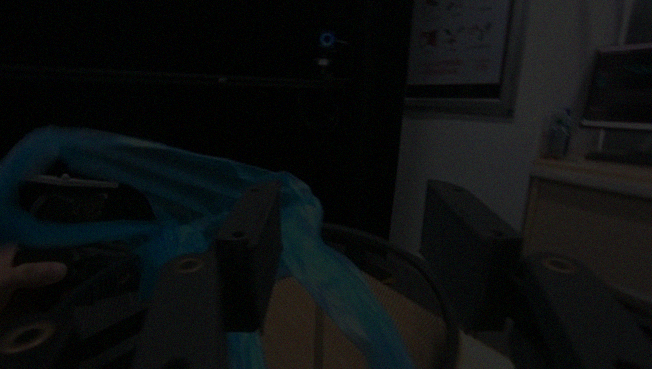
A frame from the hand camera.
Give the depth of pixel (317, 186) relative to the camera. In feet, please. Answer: Around 5.9 feet.
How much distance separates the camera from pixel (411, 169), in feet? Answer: Depth: 6.0 feet.
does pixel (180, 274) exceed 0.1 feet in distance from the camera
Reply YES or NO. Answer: YES.
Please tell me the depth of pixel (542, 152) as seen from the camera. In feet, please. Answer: Around 4.4 feet.
